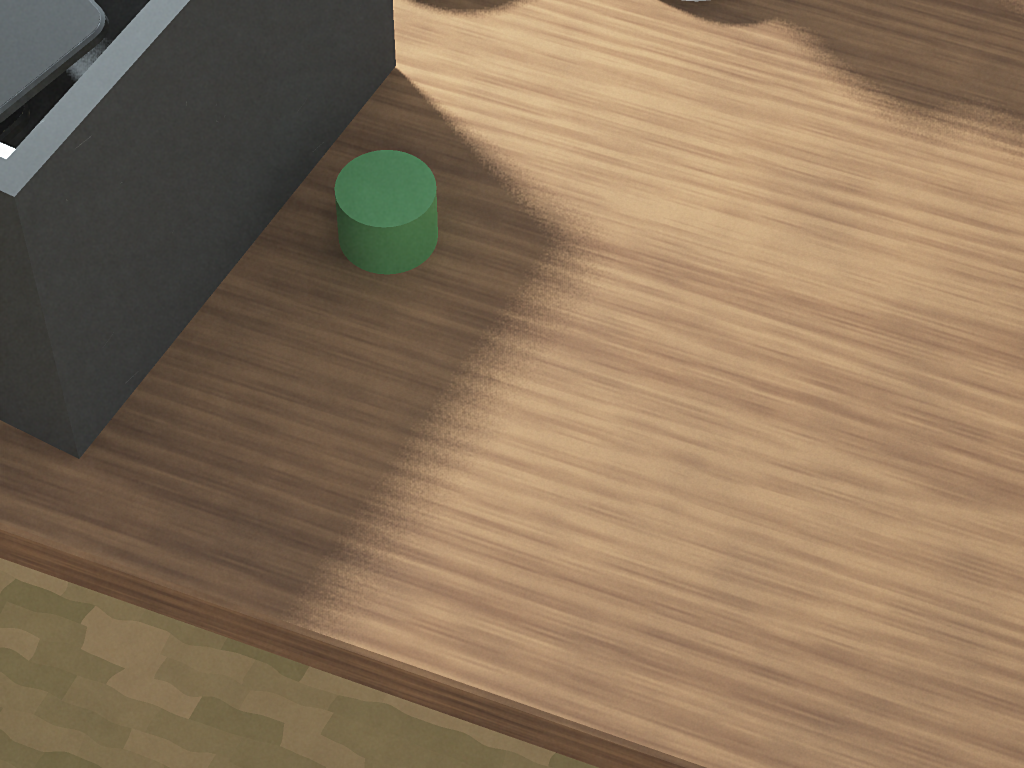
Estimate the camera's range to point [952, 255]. About 1105 millimeters
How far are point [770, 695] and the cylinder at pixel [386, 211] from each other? About 274 millimeters
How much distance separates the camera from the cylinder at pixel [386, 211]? About 1076 millimeters
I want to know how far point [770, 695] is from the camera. About 973 millimeters
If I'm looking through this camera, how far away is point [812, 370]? About 1067 millimeters
